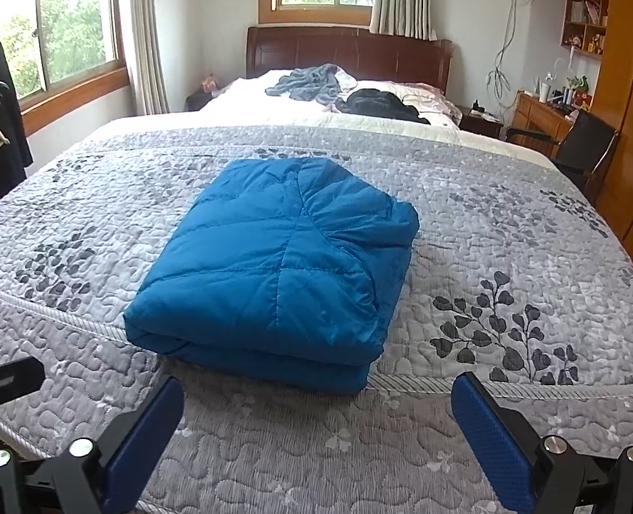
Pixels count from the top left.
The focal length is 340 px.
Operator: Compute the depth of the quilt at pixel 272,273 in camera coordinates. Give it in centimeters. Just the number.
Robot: 25.5
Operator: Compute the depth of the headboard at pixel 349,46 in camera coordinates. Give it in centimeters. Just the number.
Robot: 253.6
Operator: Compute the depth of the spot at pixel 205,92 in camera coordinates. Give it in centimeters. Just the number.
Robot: 272.5
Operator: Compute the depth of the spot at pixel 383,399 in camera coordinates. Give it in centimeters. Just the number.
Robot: 27.2
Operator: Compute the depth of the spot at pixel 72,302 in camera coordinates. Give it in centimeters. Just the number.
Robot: 33.9
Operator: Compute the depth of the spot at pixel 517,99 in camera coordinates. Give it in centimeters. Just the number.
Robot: 250.5
